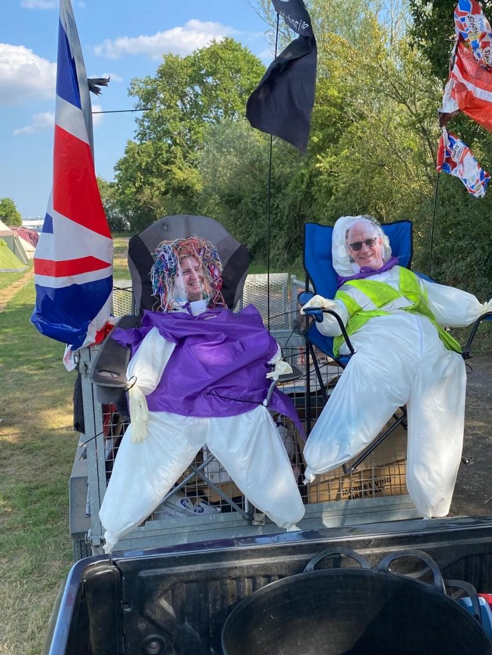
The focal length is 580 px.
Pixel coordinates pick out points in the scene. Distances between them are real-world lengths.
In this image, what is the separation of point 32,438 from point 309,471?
3.08 metres

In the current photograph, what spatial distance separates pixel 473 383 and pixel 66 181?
4.91 meters

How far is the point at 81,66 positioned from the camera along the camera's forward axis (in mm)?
2830

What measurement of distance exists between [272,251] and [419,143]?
7.96m

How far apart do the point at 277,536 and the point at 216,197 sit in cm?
2048

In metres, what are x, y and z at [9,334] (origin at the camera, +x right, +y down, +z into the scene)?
(-3.88, 0.12, 9.56)

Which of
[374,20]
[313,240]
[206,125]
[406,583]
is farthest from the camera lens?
[206,125]

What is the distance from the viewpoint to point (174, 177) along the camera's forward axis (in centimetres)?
3391

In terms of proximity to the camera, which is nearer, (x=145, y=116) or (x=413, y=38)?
(x=413, y=38)

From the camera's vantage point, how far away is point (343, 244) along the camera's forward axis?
3438 millimetres

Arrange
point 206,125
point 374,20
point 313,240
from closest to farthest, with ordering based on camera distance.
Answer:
point 313,240 → point 374,20 → point 206,125

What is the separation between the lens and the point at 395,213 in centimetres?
1138

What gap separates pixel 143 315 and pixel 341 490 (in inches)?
53.6

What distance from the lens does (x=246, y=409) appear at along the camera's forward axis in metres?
2.69

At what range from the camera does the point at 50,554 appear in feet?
10.4

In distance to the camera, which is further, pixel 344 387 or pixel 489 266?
pixel 489 266

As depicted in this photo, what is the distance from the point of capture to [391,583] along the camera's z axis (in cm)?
124

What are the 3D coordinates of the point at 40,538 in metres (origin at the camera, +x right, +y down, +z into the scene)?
(-1.18, 1.21, 3.33)

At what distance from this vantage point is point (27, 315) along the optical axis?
458 inches

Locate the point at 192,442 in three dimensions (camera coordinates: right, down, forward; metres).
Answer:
(-0.24, 0.52, 2.62)

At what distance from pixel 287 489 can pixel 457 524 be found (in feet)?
4.17

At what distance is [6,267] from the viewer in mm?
20812

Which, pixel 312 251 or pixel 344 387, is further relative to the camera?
pixel 312 251
